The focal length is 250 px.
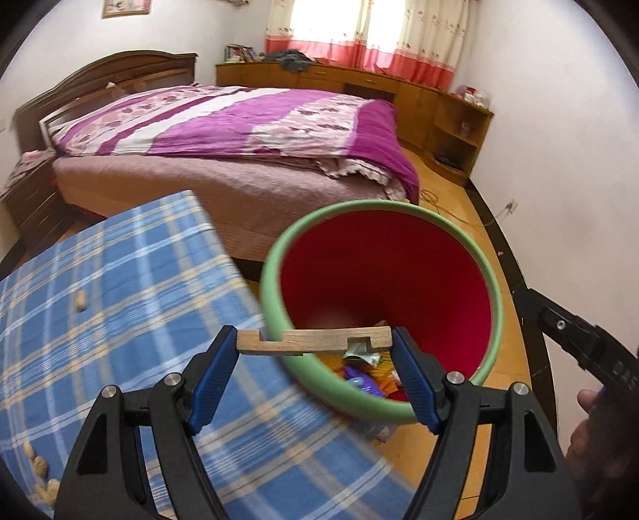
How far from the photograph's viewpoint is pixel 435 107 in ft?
6.305

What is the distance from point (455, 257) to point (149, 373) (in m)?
0.343

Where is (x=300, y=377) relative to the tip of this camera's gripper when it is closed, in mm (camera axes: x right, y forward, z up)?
(-10, 22, -41)

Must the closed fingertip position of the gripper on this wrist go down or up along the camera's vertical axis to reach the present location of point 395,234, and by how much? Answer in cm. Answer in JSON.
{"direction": "up", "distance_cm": 7.4}

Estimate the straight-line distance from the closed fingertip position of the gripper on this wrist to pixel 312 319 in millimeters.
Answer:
268

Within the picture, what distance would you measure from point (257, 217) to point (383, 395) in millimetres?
525

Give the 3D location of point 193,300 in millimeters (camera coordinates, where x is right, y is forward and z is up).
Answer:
(-114, 205, -33)

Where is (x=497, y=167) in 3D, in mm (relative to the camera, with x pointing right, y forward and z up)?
(1376, 1382, 741)

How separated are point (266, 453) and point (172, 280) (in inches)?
7.15

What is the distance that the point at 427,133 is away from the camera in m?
2.156

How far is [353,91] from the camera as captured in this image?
2289 millimetres

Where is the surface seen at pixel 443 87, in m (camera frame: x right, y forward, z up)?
(1.569, 2.140, 2.179)

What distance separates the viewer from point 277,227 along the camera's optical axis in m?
0.651

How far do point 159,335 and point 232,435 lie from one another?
105mm

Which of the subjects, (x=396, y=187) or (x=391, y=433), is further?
(x=396, y=187)

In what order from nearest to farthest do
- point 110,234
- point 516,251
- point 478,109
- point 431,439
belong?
point 110,234 → point 431,439 → point 516,251 → point 478,109

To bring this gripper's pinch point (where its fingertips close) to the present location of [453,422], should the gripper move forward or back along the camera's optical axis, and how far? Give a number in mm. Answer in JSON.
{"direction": "back", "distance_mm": 79}

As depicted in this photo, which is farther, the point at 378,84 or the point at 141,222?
the point at 378,84

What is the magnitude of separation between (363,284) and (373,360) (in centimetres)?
12.2

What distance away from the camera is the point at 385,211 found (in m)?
0.295

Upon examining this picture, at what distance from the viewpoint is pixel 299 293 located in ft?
0.983

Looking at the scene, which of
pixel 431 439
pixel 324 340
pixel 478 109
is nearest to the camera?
pixel 324 340

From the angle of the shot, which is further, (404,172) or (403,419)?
(404,172)

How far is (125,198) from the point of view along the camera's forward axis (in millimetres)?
724

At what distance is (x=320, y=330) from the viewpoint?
11.4cm

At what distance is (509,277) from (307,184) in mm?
1293

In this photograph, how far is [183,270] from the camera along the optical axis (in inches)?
8.94
